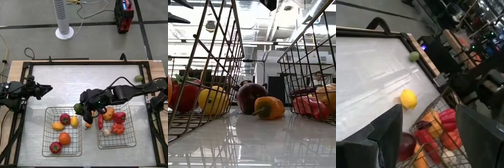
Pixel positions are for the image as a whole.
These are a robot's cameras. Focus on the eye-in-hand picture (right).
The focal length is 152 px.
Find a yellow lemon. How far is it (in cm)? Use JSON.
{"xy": [409, 99], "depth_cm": 49.5}
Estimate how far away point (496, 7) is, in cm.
377.0
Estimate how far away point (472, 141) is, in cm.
8.1
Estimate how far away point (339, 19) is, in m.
1.898
